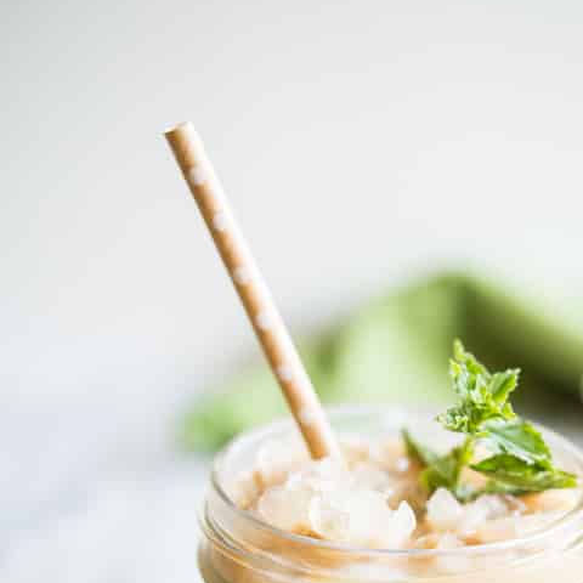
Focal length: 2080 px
**Question:** How wide is the green mint garnish from the gripper's point of view?
**Answer:** ~3 centimetres

**Question:** Do you think the green cloth or the gold polka dot straw seen at (253, 289) is closer to the camera?
**Answer:** the gold polka dot straw

**Question:** Guess how far the green mint garnish is from the lens.
**Answer:** ~43 centimetres

**Question:** Not the pixel distance, the real one: how far is the gold polka dot straw seen at (253, 289) from the green cloth seen at (413, 354)?
**Answer:** ~32 centimetres

